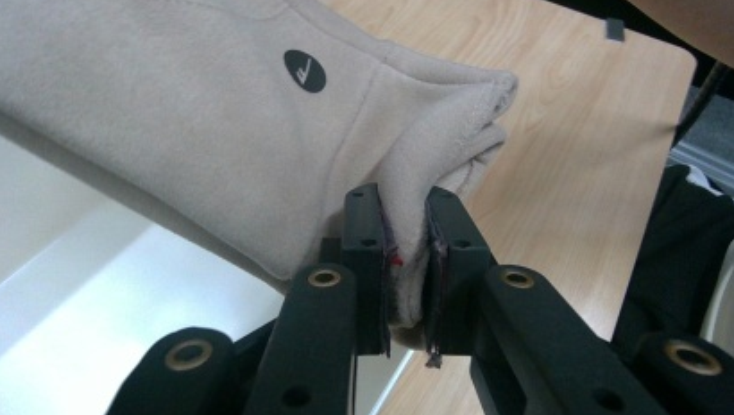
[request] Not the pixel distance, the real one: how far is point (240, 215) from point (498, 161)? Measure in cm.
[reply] About 31 cm apart.
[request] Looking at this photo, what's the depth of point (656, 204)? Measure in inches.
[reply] Its depth is about 16 in.
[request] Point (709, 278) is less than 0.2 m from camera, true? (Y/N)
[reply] N.
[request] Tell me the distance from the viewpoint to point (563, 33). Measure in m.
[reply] Approximately 0.49 m.
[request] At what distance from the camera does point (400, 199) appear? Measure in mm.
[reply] 98 mm, roughly.
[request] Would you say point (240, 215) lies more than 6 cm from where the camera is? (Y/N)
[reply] Y.
